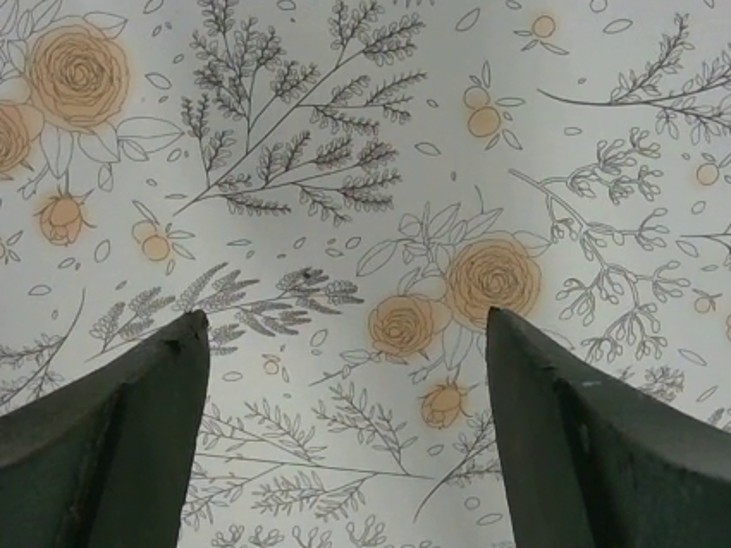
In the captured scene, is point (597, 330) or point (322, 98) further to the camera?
point (597, 330)

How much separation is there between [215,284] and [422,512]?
13.4 cm

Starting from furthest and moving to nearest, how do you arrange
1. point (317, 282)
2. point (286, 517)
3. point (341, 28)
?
point (286, 517) > point (317, 282) > point (341, 28)

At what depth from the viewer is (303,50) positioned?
0.826ft

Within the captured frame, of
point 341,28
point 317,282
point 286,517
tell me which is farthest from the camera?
point 286,517

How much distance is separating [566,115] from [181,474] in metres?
0.203

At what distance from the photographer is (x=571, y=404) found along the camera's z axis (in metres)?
0.094

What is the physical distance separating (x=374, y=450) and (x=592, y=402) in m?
0.207

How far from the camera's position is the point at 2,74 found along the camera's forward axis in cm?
24.8

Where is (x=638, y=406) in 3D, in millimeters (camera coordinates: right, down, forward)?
(38, 18, 94)

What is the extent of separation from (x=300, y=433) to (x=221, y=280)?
0.241ft

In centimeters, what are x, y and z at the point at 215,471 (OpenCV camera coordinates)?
(-6.4, 8.4, 29.0)

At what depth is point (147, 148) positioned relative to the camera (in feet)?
0.844

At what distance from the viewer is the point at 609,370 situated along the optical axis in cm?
28.8

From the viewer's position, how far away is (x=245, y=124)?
25.7 centimetres

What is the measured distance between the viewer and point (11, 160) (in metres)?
0.256

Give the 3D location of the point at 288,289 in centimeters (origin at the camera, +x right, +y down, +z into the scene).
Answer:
(-3.1, 0.6, 27.3)

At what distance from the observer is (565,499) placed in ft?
0.317

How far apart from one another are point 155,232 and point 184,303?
3.1 centimetres

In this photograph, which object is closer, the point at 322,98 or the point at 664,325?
the point at 322,98

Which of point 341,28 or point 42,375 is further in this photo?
point 42,375

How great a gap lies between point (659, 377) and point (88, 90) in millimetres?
260

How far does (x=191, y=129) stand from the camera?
0.256 meters
